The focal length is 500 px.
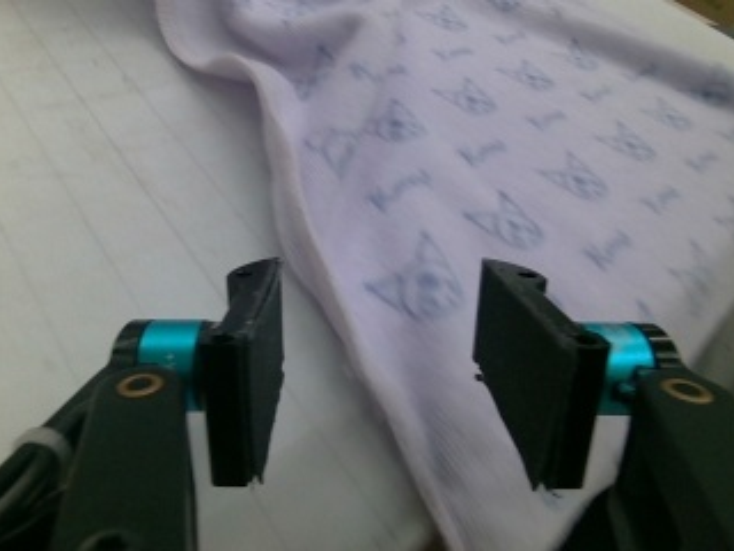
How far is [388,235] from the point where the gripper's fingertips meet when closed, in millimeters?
43

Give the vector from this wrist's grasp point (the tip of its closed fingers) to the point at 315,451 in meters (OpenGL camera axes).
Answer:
(-0.014, -0.033, -0.001)

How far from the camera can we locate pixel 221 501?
0.336ft

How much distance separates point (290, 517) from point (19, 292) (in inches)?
3.36

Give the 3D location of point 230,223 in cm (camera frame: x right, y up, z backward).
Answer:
(-4.2, 1.6, -15.0)

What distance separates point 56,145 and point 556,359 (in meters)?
0.156

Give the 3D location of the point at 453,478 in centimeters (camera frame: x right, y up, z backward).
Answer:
(1.7, -4.0, -9.9)

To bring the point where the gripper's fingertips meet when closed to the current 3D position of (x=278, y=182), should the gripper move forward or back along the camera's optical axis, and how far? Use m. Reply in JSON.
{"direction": "forward", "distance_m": 0.041}

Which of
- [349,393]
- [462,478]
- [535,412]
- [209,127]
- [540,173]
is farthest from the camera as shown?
[540,173]

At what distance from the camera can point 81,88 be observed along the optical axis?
0.170 metres

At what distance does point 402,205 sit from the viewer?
0.542 feet

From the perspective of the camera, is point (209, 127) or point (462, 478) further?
point (209, 127)

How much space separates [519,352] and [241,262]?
0.279 ft

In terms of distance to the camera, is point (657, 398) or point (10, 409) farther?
point (10, 409)

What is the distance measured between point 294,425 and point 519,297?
0.062 metres

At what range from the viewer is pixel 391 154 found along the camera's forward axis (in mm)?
179

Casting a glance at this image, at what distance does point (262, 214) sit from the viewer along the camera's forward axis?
0.156 metres

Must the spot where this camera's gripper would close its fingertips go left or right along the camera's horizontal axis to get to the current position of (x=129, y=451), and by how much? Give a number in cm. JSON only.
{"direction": "left", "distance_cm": 2.8}

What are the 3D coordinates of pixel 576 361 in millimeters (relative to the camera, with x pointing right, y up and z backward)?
(29, -12, -71)

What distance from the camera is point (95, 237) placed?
0.437ft

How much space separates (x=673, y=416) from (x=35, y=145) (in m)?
0.174

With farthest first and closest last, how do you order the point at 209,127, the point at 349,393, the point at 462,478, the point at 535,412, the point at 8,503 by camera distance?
the point at 209,127
the point at 349,393
the point at 462,478
the point at 535,412
the point at 8,503

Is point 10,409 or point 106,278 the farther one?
point 106,278

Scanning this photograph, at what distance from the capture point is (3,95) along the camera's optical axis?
6.20 inches

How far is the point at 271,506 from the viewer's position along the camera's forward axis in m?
0.105

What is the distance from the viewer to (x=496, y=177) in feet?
0.638
